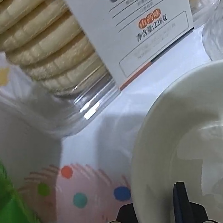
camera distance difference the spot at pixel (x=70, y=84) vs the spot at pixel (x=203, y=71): 4.5 centimeters
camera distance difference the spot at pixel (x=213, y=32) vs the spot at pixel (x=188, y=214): 5.2 centimeters
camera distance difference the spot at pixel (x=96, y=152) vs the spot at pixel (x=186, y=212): 6.9 centimeters
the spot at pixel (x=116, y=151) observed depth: 13.9 centimeters
